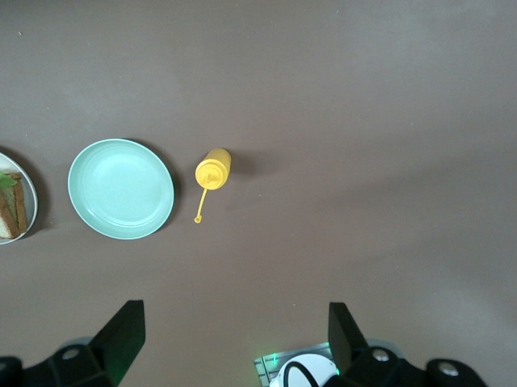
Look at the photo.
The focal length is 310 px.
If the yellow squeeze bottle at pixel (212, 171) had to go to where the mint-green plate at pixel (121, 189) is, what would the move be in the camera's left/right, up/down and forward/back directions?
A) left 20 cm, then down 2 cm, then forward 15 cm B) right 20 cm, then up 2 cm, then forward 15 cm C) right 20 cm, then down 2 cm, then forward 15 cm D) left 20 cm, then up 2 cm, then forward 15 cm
A) left 20 cm, then down 2 cm, then forward 15 cm
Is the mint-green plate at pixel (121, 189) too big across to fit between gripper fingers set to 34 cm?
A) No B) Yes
A) No
